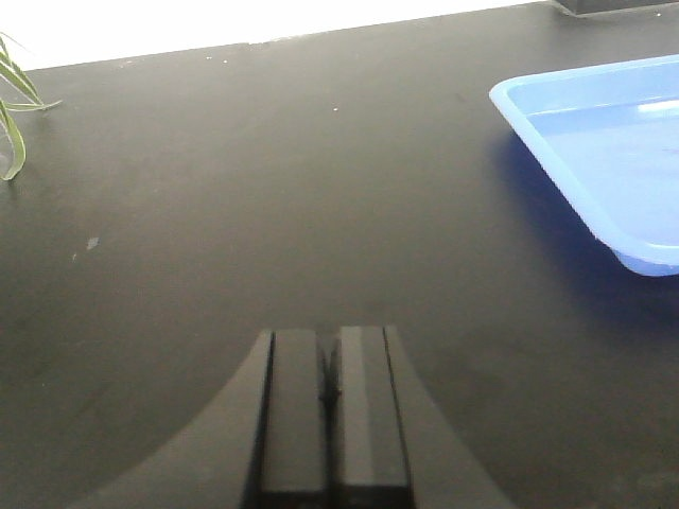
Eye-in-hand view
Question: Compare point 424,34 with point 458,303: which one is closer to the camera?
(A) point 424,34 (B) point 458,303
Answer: (B)

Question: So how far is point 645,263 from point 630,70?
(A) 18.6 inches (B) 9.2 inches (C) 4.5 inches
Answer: (B)

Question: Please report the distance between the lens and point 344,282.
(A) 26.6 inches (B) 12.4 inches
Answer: (B)

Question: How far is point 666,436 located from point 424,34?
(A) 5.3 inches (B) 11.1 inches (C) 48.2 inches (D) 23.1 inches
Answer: (D)

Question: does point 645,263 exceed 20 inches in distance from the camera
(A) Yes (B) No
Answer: (B)

